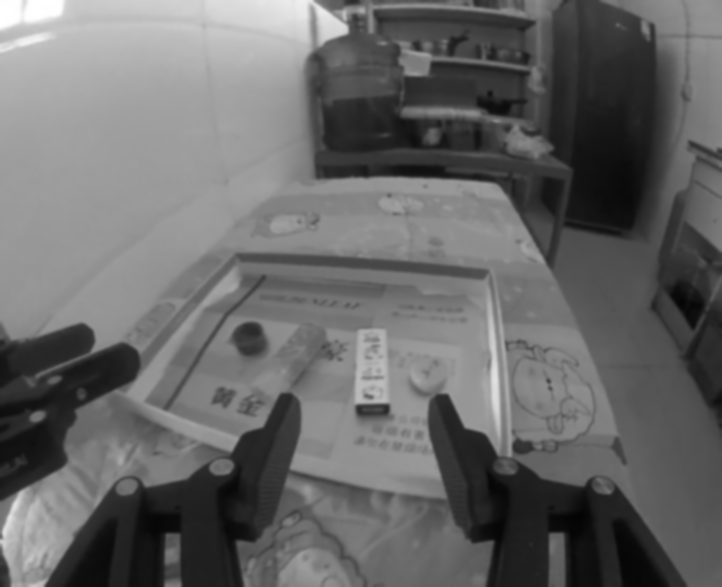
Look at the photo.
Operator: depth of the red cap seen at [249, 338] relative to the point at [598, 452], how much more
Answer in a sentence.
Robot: The front-to-back separation from the point at [598, 452] back to the red cap seen at [249, 338] is 106 millimeters.
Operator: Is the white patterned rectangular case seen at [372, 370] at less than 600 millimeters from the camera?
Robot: yes
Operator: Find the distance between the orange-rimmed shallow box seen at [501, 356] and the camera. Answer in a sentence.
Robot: Measured from the camera, the orange-rimmed shallow box seen at [501, 356] is 232 millimeters away.
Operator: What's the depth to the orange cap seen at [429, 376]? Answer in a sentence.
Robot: The scene depth at the orange cap seen at [429, 376] is 242 millimeters.
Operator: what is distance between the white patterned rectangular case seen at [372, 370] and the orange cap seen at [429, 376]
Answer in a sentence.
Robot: Between the white patterned rectangular case seen at [372, 370] and the orange cap seen at [429, 376], the distance is 43 millimeters.
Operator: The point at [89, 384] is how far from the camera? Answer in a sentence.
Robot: The point at [89, 384] has a depth from the camera of 100 millimeters.
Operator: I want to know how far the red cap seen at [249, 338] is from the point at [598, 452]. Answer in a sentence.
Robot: From the red cap seen at [249, 338] to the point at [598, 452] it is 302 millimeters.
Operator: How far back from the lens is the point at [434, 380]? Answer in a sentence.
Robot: The camera is separated from the point at [434, 380] by 239 millimeters.
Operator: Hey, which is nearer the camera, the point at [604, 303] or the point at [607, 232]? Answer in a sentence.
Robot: Of the two, the point at [604, 303] and the point at [607, 232], the one nearest the camera is the point at [604, 303].
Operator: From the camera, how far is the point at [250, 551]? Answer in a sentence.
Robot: In this image, the depth of the point at [250, 551] is roughly 148 millimeters.
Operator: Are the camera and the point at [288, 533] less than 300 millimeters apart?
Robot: yes
